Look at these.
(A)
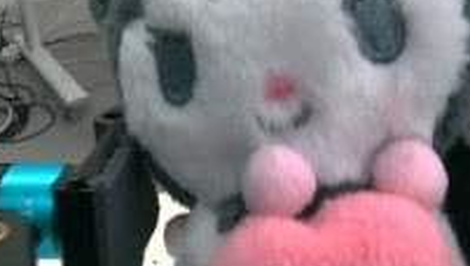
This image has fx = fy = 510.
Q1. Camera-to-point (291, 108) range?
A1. Roughly 0.074 meters.

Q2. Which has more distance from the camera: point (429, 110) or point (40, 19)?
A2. Point (40, 19) is further away.

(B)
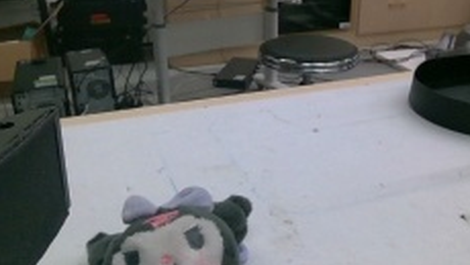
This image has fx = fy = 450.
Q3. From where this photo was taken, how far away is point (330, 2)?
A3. Estimated at 2.861 meters.

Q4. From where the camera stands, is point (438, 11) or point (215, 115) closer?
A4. Point (215, 115) is in front.

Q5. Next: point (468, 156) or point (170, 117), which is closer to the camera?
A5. Point (468, 156) is closest.

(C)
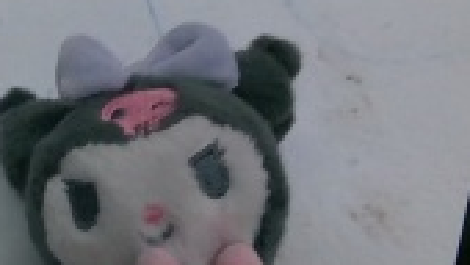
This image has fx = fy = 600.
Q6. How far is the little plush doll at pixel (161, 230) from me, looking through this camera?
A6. 0.125 meters from the camera.

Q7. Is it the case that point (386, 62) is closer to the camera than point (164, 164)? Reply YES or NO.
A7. NO

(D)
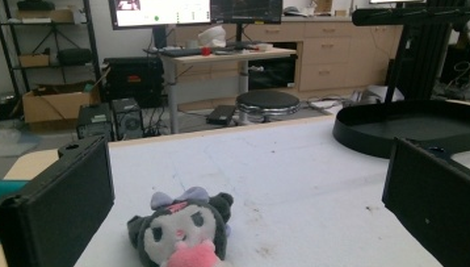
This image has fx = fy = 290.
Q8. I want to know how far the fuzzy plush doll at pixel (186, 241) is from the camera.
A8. 0.182 meters from the camera.

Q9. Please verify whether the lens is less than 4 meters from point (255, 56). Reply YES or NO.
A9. YES

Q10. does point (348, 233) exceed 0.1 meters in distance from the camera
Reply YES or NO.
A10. YES

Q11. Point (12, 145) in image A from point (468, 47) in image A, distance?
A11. Looks like 1.434 meters.

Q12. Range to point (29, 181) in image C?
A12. 0.137 meters from the camera.

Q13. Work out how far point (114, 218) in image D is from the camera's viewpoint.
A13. It's about 0.273 meters away.

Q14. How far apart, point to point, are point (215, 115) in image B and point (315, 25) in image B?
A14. Approximately 2.599 meters.

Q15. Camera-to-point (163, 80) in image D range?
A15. 2.697 meters or so.

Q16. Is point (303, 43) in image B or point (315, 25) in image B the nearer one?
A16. point (303, 43) in image B

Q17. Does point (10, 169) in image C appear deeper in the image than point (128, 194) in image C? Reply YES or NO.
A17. YES

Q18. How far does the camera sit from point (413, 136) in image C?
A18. It's about 0.211 meters away.

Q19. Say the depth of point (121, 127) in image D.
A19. Roughly 1.616 meters from the viewpoint.

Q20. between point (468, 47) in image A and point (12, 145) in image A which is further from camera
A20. Farther: point (12, 145) in image A

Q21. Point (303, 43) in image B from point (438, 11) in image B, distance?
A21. It comes to 2.094 meters.

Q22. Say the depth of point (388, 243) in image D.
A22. I'd estimate 0.250 meters.

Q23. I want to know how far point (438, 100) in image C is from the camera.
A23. Roughly 0.222 meters from the viewpoint.

